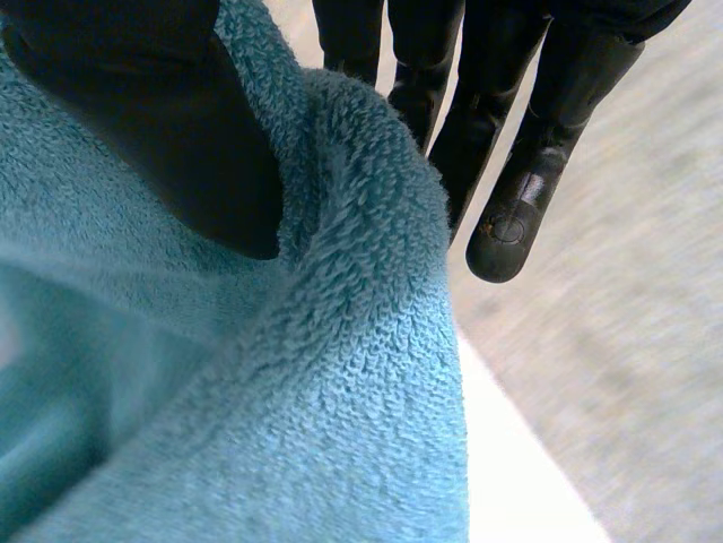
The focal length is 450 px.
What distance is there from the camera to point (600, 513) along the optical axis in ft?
2.138

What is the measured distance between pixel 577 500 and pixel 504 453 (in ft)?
0.524

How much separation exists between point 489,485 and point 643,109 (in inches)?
20.82

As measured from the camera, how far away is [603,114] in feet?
1.994

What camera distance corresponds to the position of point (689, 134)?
0.562m

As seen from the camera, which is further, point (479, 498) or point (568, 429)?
point (568, 429)

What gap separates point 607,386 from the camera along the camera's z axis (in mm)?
632

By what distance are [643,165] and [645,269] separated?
0.139 meters

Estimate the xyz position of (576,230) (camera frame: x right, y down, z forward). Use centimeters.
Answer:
(31.5, -5.4, 63.6)

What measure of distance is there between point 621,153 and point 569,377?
1.069 feet

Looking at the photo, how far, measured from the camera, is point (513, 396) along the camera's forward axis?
0.702 m

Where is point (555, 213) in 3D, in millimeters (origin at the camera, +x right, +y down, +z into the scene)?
(289, -80, 649)

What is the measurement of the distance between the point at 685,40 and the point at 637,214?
221mm

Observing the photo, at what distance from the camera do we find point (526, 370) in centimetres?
68.7

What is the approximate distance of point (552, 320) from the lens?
66.3 cm

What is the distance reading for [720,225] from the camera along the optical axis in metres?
0.552

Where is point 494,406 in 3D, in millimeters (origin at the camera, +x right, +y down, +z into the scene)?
(210, 213, 682)

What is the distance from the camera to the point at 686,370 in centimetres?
58.3

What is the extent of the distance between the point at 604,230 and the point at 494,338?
22.8 centimetres
